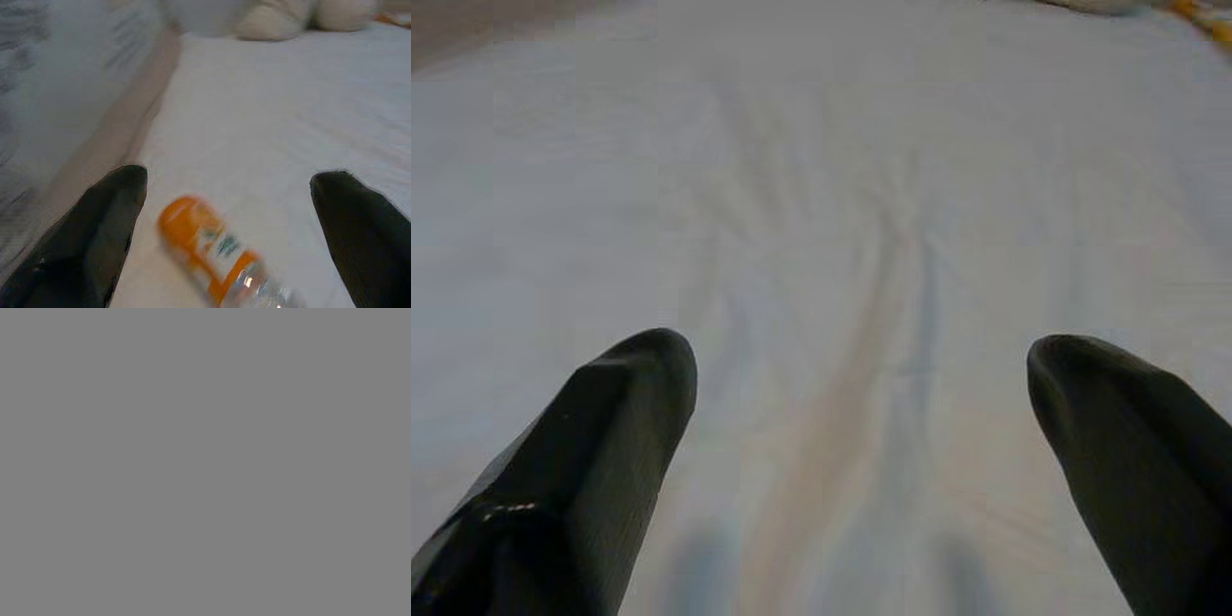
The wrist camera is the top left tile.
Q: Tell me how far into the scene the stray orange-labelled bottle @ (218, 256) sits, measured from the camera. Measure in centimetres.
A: Approx. 23 cm
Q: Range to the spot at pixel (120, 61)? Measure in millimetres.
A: Approx. 517 mm
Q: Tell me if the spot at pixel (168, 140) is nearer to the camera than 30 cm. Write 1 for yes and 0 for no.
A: 0
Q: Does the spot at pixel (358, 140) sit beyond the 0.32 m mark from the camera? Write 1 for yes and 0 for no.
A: 1
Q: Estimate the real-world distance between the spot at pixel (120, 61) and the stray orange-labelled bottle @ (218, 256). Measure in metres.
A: Approx. 0.44 m
